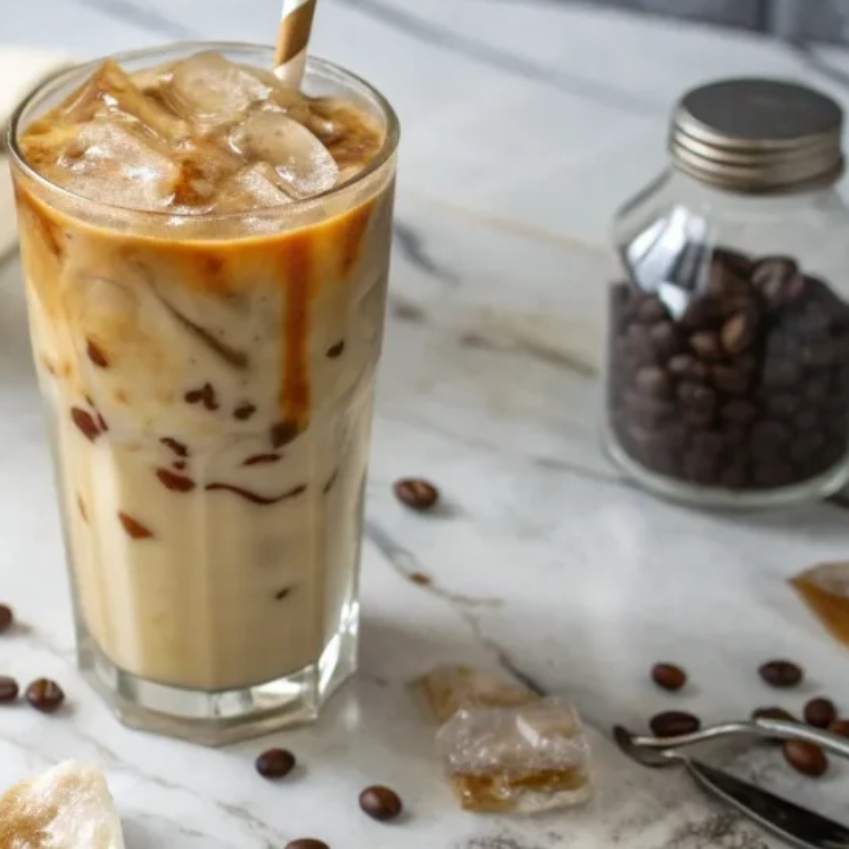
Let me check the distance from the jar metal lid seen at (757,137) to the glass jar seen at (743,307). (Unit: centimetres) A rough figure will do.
4 cm
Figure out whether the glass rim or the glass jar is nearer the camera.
the glass rim
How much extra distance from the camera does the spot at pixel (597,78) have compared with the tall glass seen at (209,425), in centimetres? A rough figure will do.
33 cm
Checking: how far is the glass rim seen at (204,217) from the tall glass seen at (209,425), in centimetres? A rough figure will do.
5 cm
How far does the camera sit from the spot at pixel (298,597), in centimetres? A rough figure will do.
74 cm
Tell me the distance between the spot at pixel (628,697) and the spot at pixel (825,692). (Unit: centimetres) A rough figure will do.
5 cm
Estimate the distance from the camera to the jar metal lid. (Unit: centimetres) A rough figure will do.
78 cm
